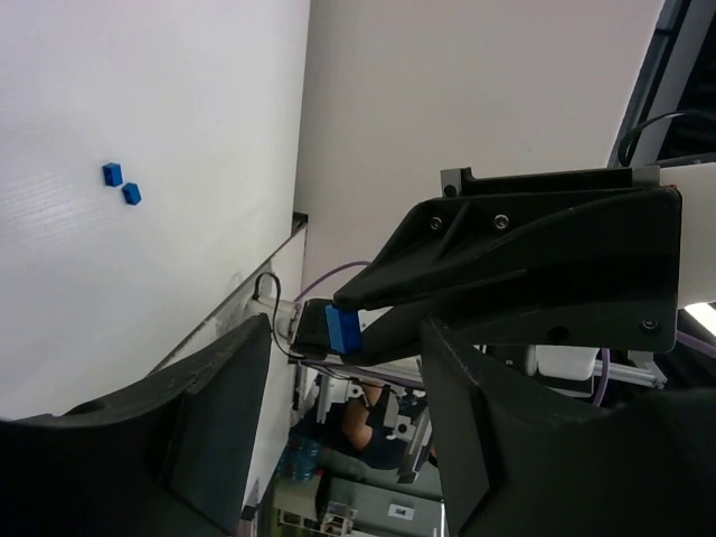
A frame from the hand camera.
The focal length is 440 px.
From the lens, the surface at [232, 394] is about 4 inches away.
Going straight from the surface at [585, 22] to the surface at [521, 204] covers 28 inches.
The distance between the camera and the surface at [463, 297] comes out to 7 inches.
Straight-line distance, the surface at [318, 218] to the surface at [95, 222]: 24 inches.
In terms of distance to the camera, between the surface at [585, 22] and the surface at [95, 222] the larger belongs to the surface at [585, 22].
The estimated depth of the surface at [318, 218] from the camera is 36 inches.
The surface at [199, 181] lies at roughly 19 inches from the camera.
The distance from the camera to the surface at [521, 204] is 7 inches.
